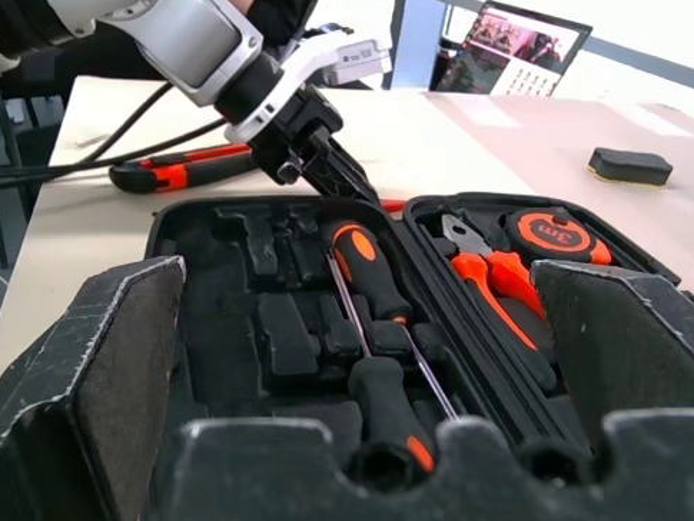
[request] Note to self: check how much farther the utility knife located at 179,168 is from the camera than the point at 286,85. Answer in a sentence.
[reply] Seen from the camera, the utility knife located at 179,168 lies further off than the point at 286,85 by about 0.067 m.
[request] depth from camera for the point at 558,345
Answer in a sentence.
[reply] The point at 558,345 has a depth from the camera of 0.095 m.
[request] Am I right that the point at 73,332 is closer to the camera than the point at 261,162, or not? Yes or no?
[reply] Yes
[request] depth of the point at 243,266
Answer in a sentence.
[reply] Looking through the camera, the point at 243,266 is about 0.315 m away.
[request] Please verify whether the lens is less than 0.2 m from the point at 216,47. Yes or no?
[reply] No
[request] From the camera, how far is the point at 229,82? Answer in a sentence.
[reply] The point at 229,82 has a depth from the camera of 0.321 m.
